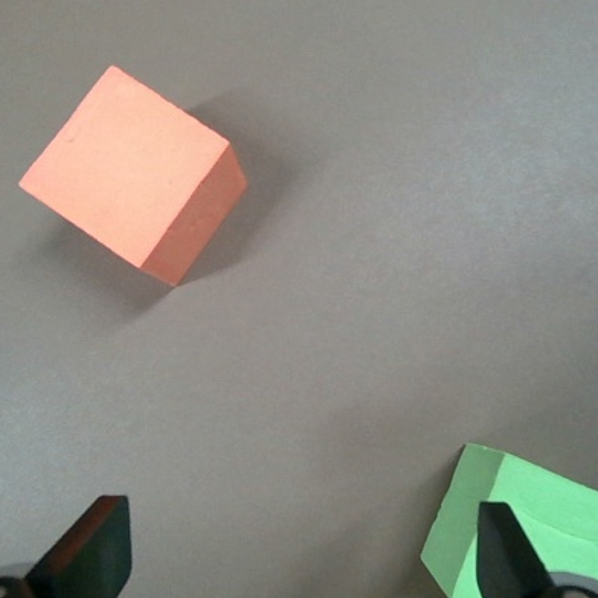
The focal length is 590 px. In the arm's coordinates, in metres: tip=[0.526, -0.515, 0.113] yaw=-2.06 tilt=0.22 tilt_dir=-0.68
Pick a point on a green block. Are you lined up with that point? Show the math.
Green block: at (583, 533)
Going straight down, the gripper lands at: (311, 469)
Offset right in the picture ≈ 0.105 m
Offset up in the picture ≈ -0.019 m
Picture right, in the arm's axes = (cos(yaw), sin(yaw)) = (cos(-2.06), sin(-2.06)) = (-0.470, -0.883)
Picture up, in the arm's axes = (-sin(yaw), cos(yaw)) = (0.883, -0.470)
Move = offset right · picture right + offset up · picture up = 0.105 · (-0.470, -0.883) + (-0.019) · (0.883, -0.470) = (-0.066, -0.084) m
New position = tip + move = (0.526, -0.515) + (-0.066, -0.084) = (0.460, -0.599) m
Distance to move = √((-0.066)² + (-0.084)²) = 0.107 m
Lined up (within 0.02 m)? 0.107 ≥ 0.02, so no
